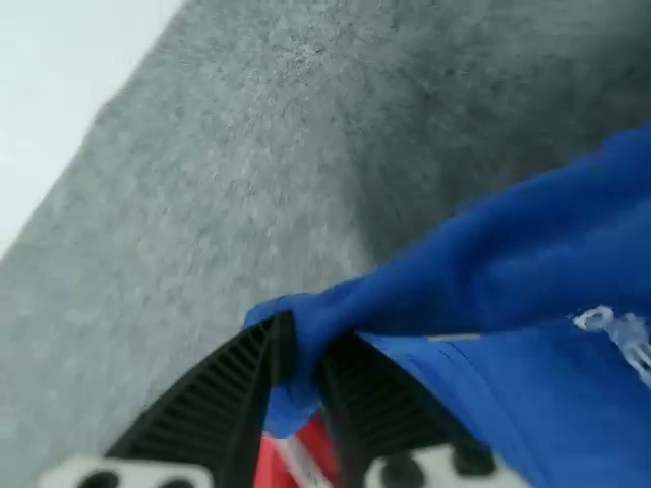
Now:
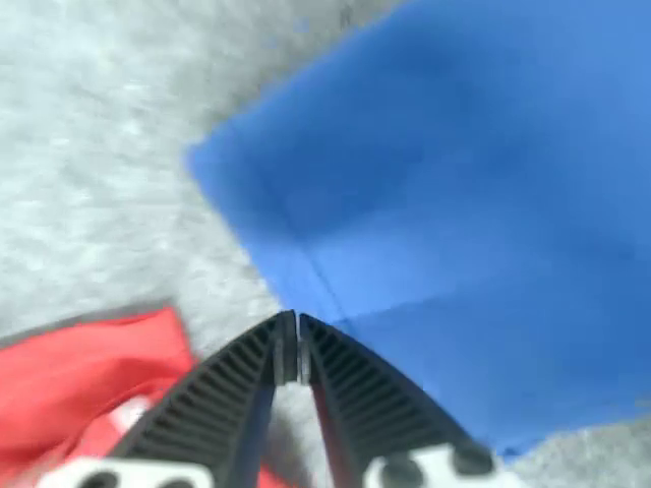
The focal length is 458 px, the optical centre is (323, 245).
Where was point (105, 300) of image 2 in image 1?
hidden
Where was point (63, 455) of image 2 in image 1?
hidden
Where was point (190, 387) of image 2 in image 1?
on the gripper
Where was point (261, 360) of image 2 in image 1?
on the gripper
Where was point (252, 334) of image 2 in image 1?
on the gripper
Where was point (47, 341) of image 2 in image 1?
hidden
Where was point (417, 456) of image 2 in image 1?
on the gripper
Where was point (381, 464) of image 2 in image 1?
on the gripper
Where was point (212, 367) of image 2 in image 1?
on the gripper
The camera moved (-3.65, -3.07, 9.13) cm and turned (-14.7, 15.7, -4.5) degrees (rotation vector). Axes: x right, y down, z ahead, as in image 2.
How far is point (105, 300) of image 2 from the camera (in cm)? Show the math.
In image 1: hidden, so can't triangulate
Estimated depth ≈ 17.6 cm
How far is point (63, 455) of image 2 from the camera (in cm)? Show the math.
In image 1: hidden, so can't triangulate
Estimated depth ≈ 15.8 cm
